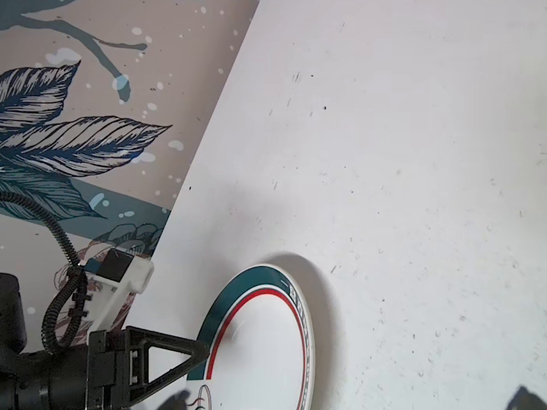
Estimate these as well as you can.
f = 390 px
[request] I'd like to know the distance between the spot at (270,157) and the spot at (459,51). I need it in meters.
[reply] Estimated: 0.268 meters.
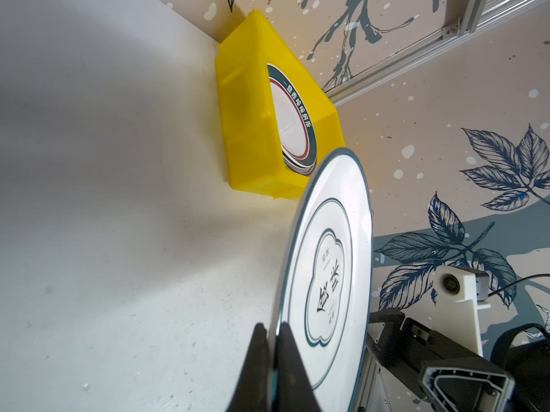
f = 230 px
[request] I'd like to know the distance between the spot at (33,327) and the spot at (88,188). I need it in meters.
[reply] Estimated: 0.096 meters.
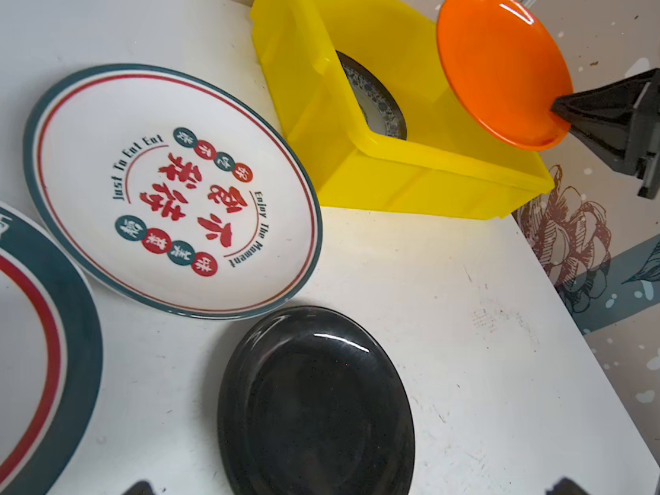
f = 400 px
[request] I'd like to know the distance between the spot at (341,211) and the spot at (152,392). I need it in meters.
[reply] Estimated: 0.235 meters.
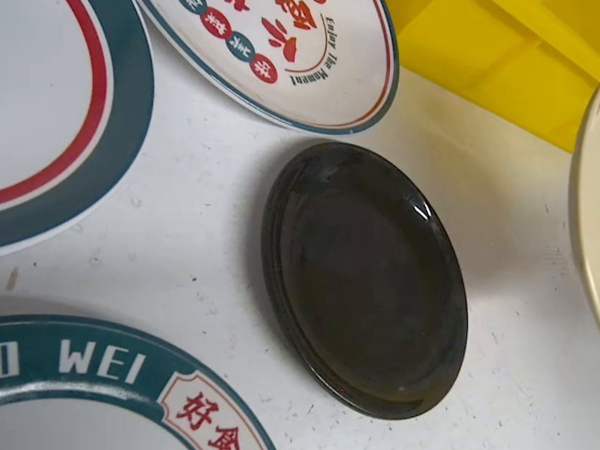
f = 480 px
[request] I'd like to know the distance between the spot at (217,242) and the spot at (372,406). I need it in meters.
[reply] Estimated: 0.106 meters.
